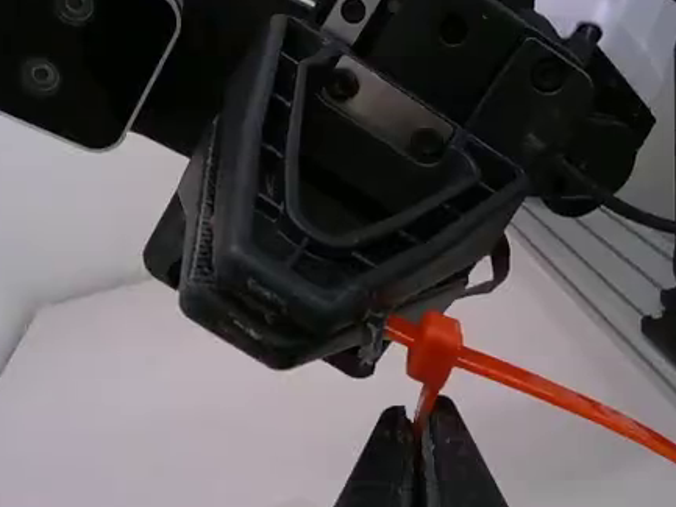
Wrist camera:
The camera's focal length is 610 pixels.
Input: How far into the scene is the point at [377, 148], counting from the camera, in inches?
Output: approximately 5.1 inches
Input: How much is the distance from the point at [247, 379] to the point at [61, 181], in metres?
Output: approximately 0.418 metres
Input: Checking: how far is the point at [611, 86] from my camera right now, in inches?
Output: approximately 9.4 inches
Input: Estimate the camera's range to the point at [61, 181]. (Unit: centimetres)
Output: approximately 87.5 centimetres
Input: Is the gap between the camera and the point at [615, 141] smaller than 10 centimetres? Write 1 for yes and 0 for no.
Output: 0
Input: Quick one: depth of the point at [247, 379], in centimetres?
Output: approximately 67.1 centimetres
